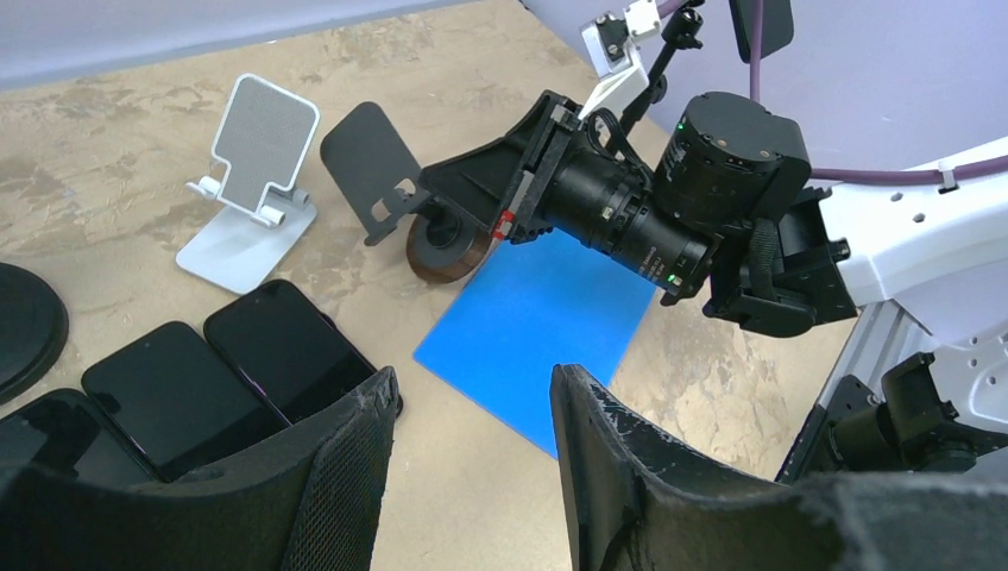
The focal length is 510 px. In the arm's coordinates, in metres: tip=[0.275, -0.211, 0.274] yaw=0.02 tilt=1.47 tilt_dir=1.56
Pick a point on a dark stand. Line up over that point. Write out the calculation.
Dark stand: at (32, 312)
Spot straight below the gripper: (382, 539)
Offset right in the picture ≈ -0.250 m
Offset up in the picture ≈ 0.118 m
Picture right, in the arm's axes = (cos(yaw), sin(yaw)) = (cos(0.02), sin(0.02)) = (1.000, 0.020)
Picture up, in the arm's axes = (-sin(yaw), cos(yaw)) = (-0.020, 1.000)
Move = offset right × picture right + offset up × picture up = -0.250 × (1.000, 0.020) + 0.118 × (-0.020, 1.000) = (-0.252, 0.113) m
Goal = tip + move = (0.275, -0.211) + (-0.252, 0.113) = (0.023, -0.098) m
Distance to move = √((-0.252)² + 0.113²) = 0.276 m
Lined up before the move (within 0.02 m)? 0.276 ≥ 0.02, so no
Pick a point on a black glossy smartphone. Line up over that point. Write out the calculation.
Black glossy smartphone: at (284, 347)
Spot straight below the gripper: (382, 539)
Offset right in the picture ≈ -0.093 m
Offset up in the picture ≈ 0.124 m
Picture right, in the arm's axes = (cos(yaw), sin(yaw)) = (cos(0.02), sin(0.02)) = (1.000, 0.020)
Picture up, in the arm's axes = (-sin(yaw), cos(yaw)) = (-0.020, 1.000)
Move = offset right × picture right + offset up × picture up = -0.093 × (1.000, 0.020) + 0.124 × (-0.020, 1.000) = (-0.095, 0.122) m
Goal = tip + move = (0.275, -0.211) + (-0.095, 0.122) = (0.180, -0.089) m
Distance to move = √((-0.095)² + 0.122²) = 0.155 m
Lined up before the move (within 0.02 m)? 0.155 ≥ 0.02, so no
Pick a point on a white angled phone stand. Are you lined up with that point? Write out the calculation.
White angled phone stand: at (235, 250)
Spot straight below the gripper: (382, 539)
Offset right in the picture ≈ -0.151 m
Offset up in the picture ≈ 0.203 m
Picture right, in the arm's axes = (cos(yaw), sin(yaw)) = (cos(0.02), sin(0.02)) = (1.000, 0.020)
Picture up, in the arm's axes = (-sin(yaw), cos(yaw)) = (-0.020, 1.000)
Move = offset right × picture right + offset up × picture up = -0.151 × (1.000, 0.020) + 0.203 × (-0.020, 1.000) = (-0.155, 0.200) m
Goal = tip + move = (0.275, -0.211) + (-0.155, 0.200) = (0.120, -0.011) m
Distance to move = √((-0.155)² + 0.200²) = 0.253 m
Lined up (within 0.02 m)? 0.253 ≥ 0.02, so no
